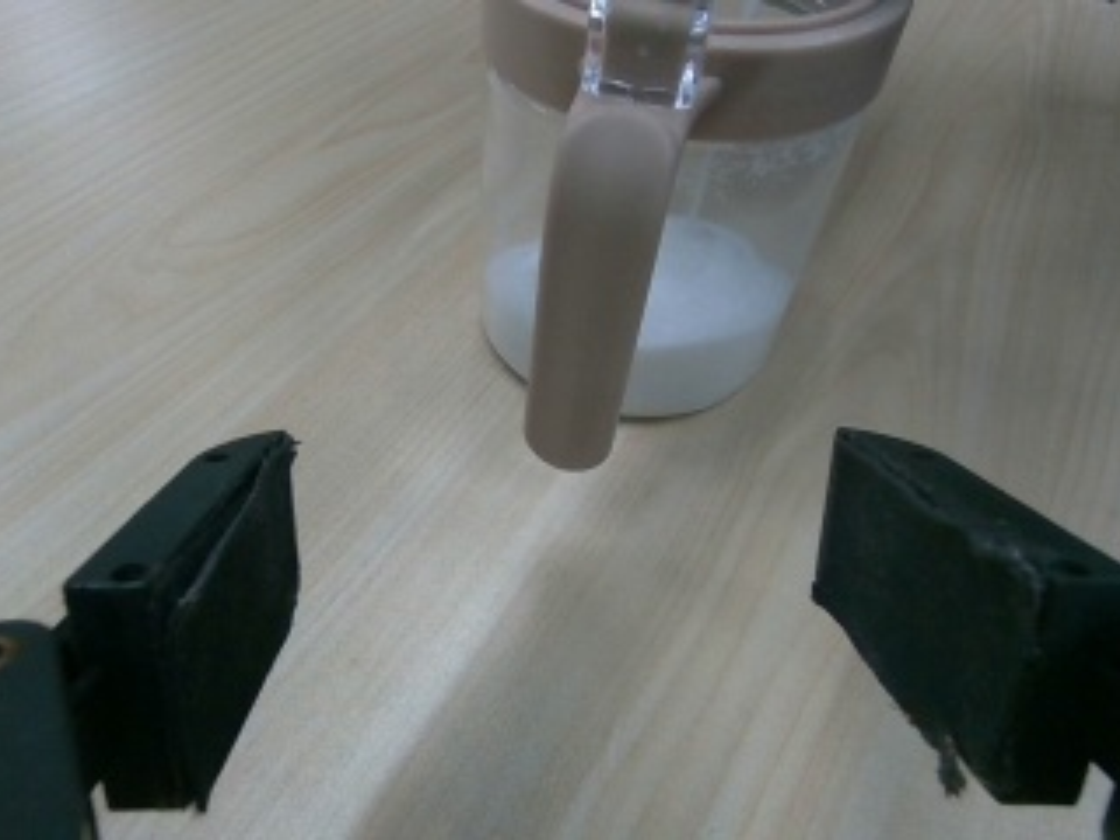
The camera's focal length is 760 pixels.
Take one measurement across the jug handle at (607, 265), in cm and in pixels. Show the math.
Physical size: about 1.8 cm
Edges: (543, 246), (650, 278)
Size in the image = sqrt((650 - 543)^2 + (278 - 246)^2) = 112 px
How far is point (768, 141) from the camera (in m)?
0.13
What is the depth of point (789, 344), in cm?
21.1
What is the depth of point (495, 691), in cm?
14.7
